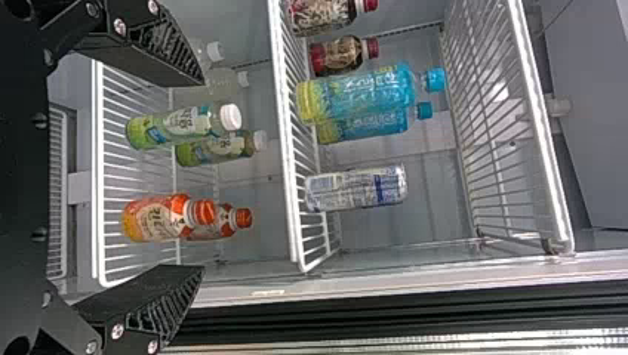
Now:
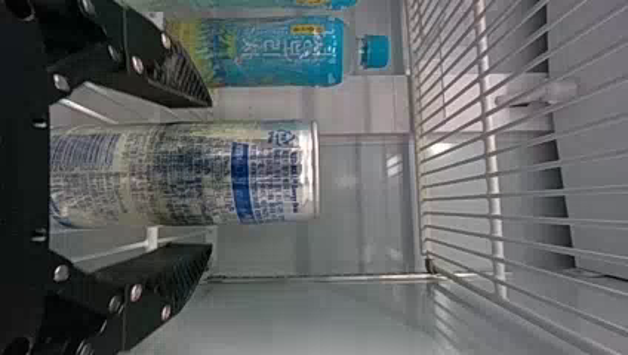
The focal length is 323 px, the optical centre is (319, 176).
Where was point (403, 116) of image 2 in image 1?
[450, 137]
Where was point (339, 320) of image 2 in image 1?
[422, 254]
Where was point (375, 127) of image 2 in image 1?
[432, 148]
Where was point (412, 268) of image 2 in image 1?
[468, 234]
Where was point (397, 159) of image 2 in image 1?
[450, 165]
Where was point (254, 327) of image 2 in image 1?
[379, 258]
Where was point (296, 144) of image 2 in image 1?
[397, 172]
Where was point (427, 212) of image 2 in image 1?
[474, 198]
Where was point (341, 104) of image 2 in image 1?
[408, 135]
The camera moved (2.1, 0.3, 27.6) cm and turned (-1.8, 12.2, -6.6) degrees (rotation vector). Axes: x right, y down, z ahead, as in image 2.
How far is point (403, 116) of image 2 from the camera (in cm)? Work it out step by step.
Same point in image 1: (450, 137)
Lens distortion: small
Corrected for the turn = (450, 137) rotated by (1.8, -12.2, 6.6) degrees = (380, 140)
Disparity in y = 140 - 116 = 24 px
Pixels from centre = 140 - 176 = -36 px
Depth = (focal length · move down - pixels from centre · move ahead) / disparity = (323 · 0.3 - (-36) · 27.6) / 24 = (96.9 - (-993.6)) / 24 = 1090.5 / 24 = 45.4 cm
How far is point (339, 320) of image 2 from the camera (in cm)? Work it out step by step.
Same point in image 1: (422, 254)
Lens distortion: small
Corrected for the turn = (422, 254) rotated by (1.8, -12.2, 6.6) degrees = (341, 247)
Disparity in y = 247 - 320 = -73 px
Pixels from centre = 247 - 176 = 71 px
Depth = (focal length · move down - pixels from centre · move ahead) / disparity = (323 · 0.3 - 71 · 27.6) / (-73) = (96.9 - 1959.6) / (-73) = -1862.7 / (-73) = 25.5 cm
